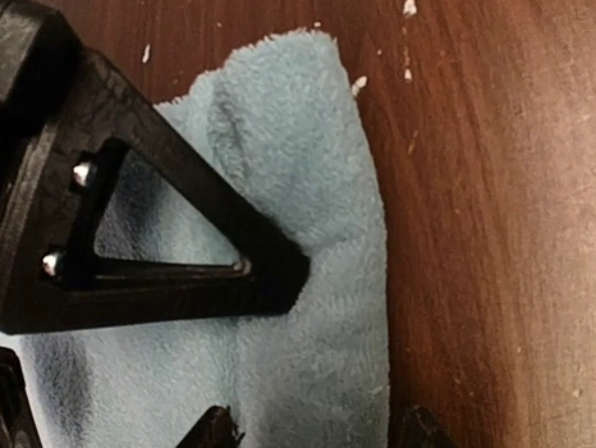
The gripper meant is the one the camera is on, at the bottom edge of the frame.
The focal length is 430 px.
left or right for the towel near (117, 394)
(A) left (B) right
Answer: A
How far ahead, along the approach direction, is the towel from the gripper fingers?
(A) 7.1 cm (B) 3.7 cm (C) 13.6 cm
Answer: B
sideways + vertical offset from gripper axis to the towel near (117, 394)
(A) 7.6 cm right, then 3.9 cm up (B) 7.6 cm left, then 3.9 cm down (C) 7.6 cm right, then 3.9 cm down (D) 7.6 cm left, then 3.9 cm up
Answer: B
